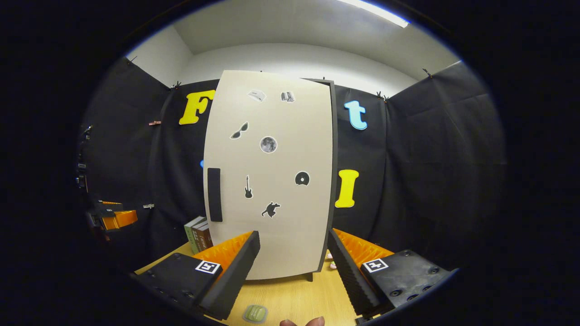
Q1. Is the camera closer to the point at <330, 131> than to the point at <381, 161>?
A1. Yes

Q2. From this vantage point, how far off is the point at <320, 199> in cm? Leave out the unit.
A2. 42.1

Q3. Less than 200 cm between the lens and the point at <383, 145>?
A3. Yes

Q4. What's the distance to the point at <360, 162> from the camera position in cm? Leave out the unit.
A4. 104.9

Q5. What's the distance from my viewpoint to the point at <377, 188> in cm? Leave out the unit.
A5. 107.6

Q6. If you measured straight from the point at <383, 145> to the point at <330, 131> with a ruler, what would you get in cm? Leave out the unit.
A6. 90.4

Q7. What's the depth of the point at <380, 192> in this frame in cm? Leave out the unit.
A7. 108.1

